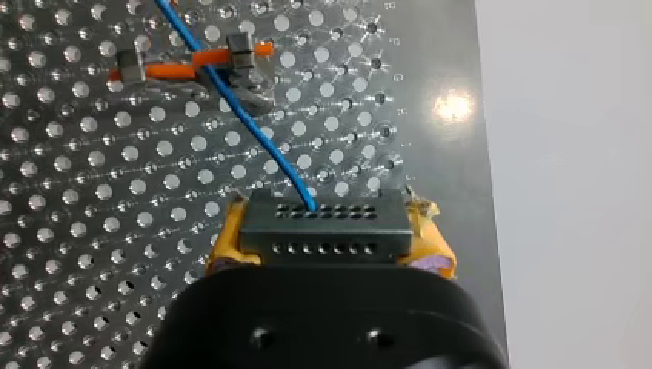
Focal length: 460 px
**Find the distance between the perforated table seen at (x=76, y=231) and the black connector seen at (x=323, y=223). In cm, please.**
I get 23.8 centimetres.

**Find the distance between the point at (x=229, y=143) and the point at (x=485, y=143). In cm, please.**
I get 16.9 centimetres.

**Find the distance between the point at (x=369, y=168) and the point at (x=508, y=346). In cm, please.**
I get 17.2 centimetres.

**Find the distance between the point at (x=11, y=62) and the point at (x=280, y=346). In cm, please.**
I get 28.6 centimetres.

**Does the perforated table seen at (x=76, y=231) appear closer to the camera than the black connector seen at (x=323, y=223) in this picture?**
no

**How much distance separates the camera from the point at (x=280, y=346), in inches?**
2.9 inches or so.

